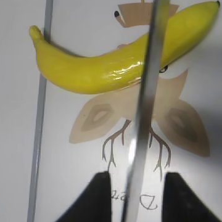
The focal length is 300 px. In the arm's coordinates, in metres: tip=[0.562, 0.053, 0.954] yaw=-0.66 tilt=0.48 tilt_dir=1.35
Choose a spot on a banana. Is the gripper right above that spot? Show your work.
Banana: pixel (99, 71)
Going straight down, the gripper lands at: (174, 162)
Offset right in the image ≈ -0.063 m
Offset up in the image ≈ 0.083 m
Image right, in the arm's axes = (cos(yaw), sin(yaw)) = (cos(-0.66), sin(-0.66)) = (0.790, -0.613)
Image up, in the arm's axes = (-sin(yaw), cos(yaw)) = (0.613, 0.790)
Move = offset right * image right + offset up * image up = -0.063 * (0.790, -0.613) + 0.083 * (0.613, 0.790) = (0.001, 0.104) m
Goal = tip + move = (0.562, 0.053) + (0.001, 0.104) = (0.563, 0.157) m
Distance to move = sqrt(0.001^2 + 0.104^2) = 0.104 m
Lined up (within 0.02 m)? 0.104 >= 0.02, so no
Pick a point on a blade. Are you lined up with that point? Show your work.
Blade: pixel (145, 99)
Going straight down, the gripper lands at: (174, 162)
Offset right in the image ≈ -0.028 m
Offset up in the image ≈ 0.061 m
Image right, in the arm's axes = (cos(yaw), sin(yaw)) = (cos(-0.66), sin(-0.66)) = (0.790, -0.613)
Image up, in the arm's axes = (-sin(yaw), cos(yaw)) = (0.613, 0.790)
Move = offset right * image right + offset up * image up = -0.028 * (0.790, -0.613) + 0.061 * (0.613, 0.790) = (0.015, 0.065) m
Goal = tip + move = (0.562, 0.053) + (0.015, 0.065) = (0.577, 0.118) m
Distance to move = sqrt(0.015^2 + 0.065^2) = 0.067 m
Lined up (within 0.02 m)? 0.067 >= 0.02, so no
